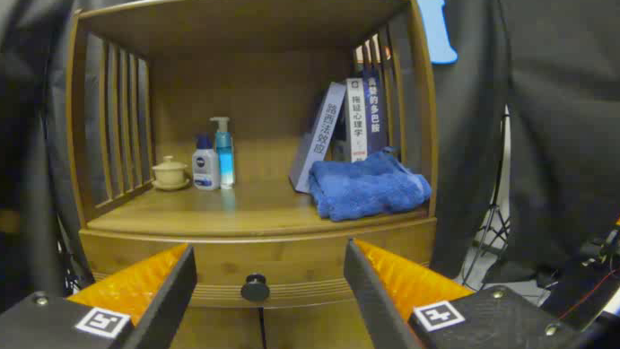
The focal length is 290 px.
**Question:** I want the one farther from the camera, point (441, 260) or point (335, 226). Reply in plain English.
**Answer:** For point (441, 260) versus point (335, 226), the deeper object is point (441, 260).

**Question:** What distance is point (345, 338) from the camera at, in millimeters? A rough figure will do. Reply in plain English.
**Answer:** From the lens, point (345, 338) is about 398 millimetres away.

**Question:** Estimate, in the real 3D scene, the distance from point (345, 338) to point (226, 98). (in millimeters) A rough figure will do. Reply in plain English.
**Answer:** From point (345, 338) to point (226, 98) it is 616 millimetres.

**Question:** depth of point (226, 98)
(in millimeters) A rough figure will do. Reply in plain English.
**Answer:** Point (226, 98) is at a depth of 640 millimetres.

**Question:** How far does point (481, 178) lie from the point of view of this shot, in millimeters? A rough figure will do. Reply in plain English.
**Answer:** In this image, the depth of point (481, 178) is roughly 877 millimetres.

